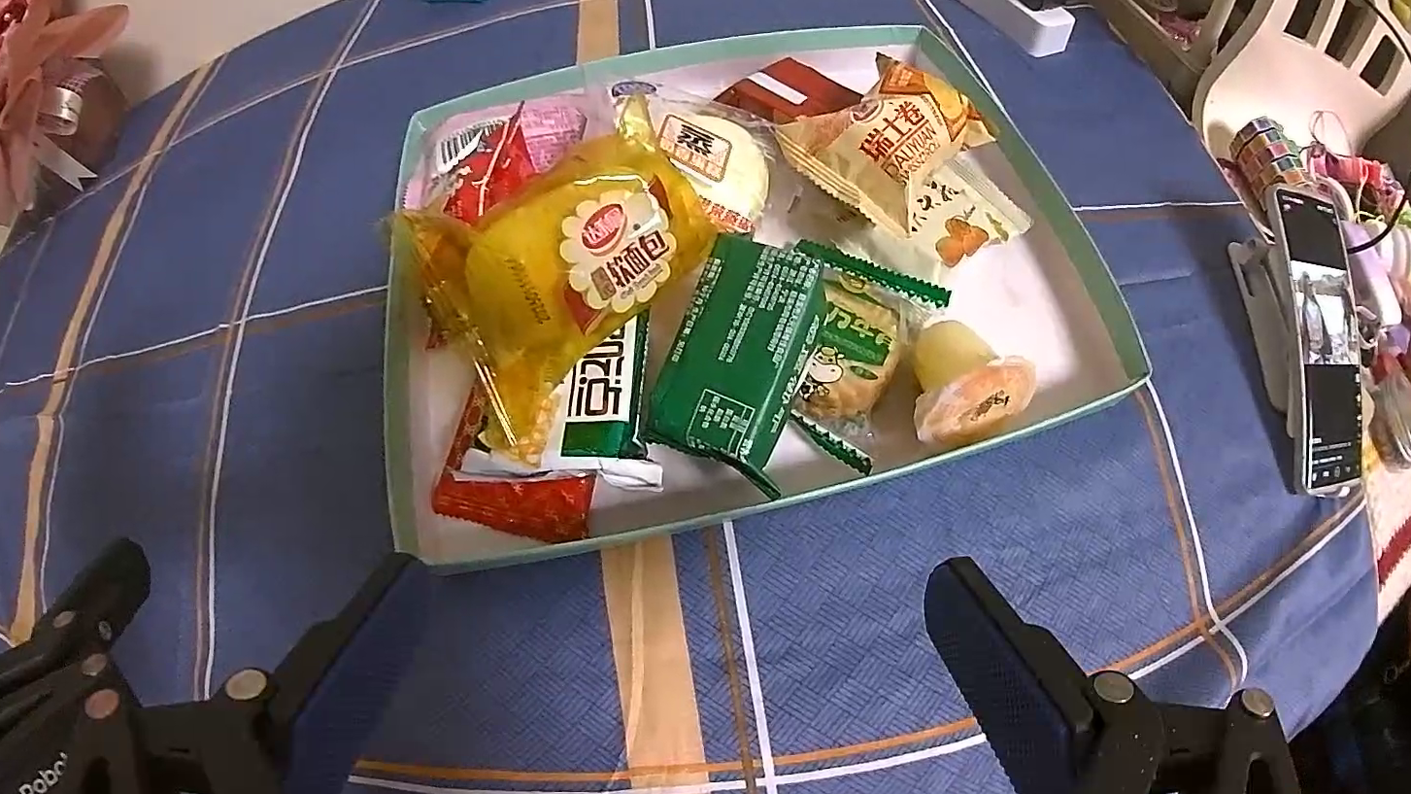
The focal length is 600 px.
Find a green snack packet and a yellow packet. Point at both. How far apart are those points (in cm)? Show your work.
Green snack packet: at (730, 376), depth: about 18.2 cm
Yellow packet: at (568, 258), depth: about 16.2 cm
Difference in the image plane: about 5.7 cm
Depth difference = 18.2 - 16.2 = 2.0 cm
Distance = sqrt(difference in the image plane^2 + depth difference^2) = sqrt(5.7^2 + 2.0^2) = 6.0 cm
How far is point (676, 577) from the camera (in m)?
0.198
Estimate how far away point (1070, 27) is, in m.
0.302
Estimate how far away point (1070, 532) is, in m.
0.189
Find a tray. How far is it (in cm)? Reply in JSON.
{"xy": [1043, 293], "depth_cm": 23.2}
